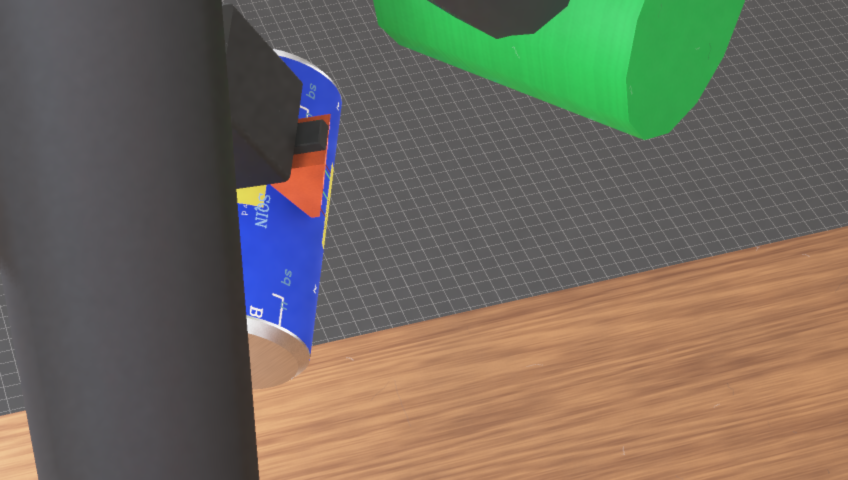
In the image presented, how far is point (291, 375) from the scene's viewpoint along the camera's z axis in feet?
2.592

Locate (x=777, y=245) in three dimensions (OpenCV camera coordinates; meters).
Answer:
(0.183, 0.003, 1.068)

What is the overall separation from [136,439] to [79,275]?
0.055 metres

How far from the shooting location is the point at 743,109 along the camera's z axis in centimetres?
222.5

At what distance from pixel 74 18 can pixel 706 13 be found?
0.220m

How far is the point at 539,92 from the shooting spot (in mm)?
582

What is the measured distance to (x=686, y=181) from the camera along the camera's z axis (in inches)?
83.85

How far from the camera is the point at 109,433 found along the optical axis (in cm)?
50.5

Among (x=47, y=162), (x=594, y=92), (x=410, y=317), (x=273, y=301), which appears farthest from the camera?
(x=410, y=317)

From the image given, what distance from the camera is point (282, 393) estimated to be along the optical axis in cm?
98.3

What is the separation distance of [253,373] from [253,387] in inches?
0.55

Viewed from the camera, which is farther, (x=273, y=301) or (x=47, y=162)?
(x=273, y=301)

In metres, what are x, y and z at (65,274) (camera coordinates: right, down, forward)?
(-0.082, 0.008, 0.471)

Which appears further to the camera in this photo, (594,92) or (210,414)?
(594,92)

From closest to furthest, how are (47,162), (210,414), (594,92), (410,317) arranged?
1. (47,162)
2. (210,414)
3. (594,92)
4. (410,317)

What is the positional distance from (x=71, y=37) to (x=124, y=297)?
0.073 meters

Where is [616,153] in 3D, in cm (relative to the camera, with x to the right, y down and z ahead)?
(20.2, -9.1, 216.5)

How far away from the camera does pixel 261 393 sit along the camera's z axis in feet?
3.226

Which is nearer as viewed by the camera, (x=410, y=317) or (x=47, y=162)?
(x=47, y=162)

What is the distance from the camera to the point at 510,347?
100.8 centimetres

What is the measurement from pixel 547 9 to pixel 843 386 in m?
0.489

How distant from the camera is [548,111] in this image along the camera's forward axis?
222.0 centimetres

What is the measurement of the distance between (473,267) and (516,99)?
282 millimetres
